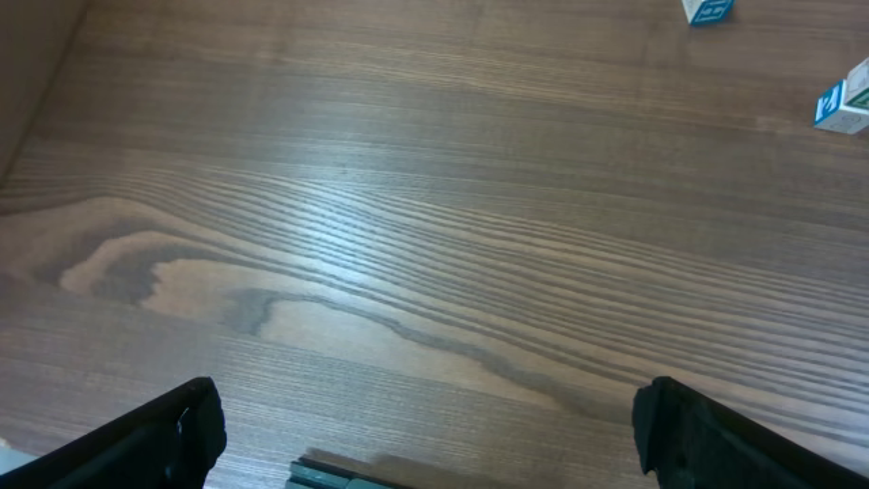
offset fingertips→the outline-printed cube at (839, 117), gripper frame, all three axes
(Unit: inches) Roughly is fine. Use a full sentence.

Reaching the outline-printed cube at (839, 117) means the fingers travel 13in to the right, 0in up and 12in forward.

